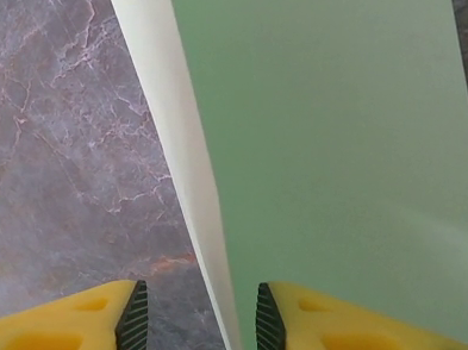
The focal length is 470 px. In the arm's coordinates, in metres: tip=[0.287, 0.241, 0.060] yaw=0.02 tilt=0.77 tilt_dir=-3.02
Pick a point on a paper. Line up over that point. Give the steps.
Paper: at (322, 157)
Spot straight below the gripper: (316, 201)
Error right in the image: about -0.001 m
Error up in the image: about 0.013 m
Image right, in the arm's axes = (cos(yaw), sin(yaw)) = (cos(0.02), sin(0.02)) = (1.000, 0.020)
Image up, in the arm's axes = (-sin(yaw), cos(yaw)) = (-0.020, 1.000)
Move = error right * image right + error up * image up = -0.001 * (1.000, 0.020) + 0.013 * (-0.020, 1.000) = (-0.001, 0.013) m
New position = tip + move = (0.287, 0.241) + (-0.001, 0.013) = (0.286, 0.254) m
Distance to move = sqrt((-0.001)^2 + 0.013^2) = 0.013 m
Lined up before moving (within 0.02 m)? 0.013 < 0.02, so yes
